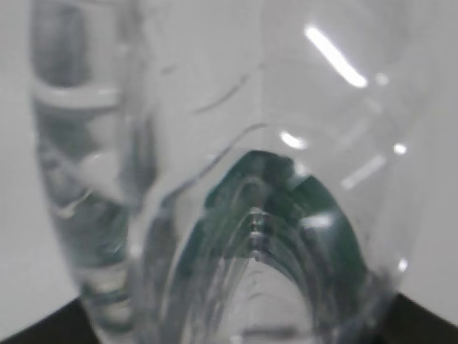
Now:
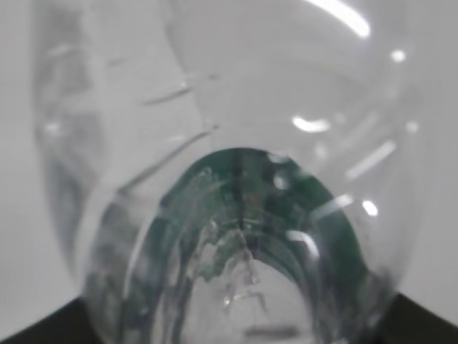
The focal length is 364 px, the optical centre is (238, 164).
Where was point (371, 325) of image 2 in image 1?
on the gripper
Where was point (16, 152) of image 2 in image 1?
[17, 107]
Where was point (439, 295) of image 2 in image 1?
hidden
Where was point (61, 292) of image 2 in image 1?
[31, 257]
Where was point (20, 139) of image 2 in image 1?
[23, 95]
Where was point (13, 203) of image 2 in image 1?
[3, 158]
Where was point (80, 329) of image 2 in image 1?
on the gripper
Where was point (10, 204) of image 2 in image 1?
out of view
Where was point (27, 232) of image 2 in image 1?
[11, 190]
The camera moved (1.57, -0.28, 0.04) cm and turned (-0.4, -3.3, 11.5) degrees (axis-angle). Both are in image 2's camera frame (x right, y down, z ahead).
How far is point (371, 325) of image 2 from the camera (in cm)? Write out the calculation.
Match in image 1: it moves with the camera, so can't triangulate
Estimated depth ≈ 6.7 cm
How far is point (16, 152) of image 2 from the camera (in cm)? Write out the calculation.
Match in image 1: (17, 107)
Lens distortion: small
Corrected for the turn = (17, 107) rotated by (0.4, 3.3, -11.5) degrees = (38, 148)
Shift in x = 38 − 16 = 22 px
Pixels from centre = 38 − 238 = -200 px
Depth = (focal length × move right − pixels from centre × move ahead) / shift = (364 × 1.57 − (-200) × 0.04) / 22 = (571.48 − (-8)) / 22 = 579.48 / 22 = 26.3 cm
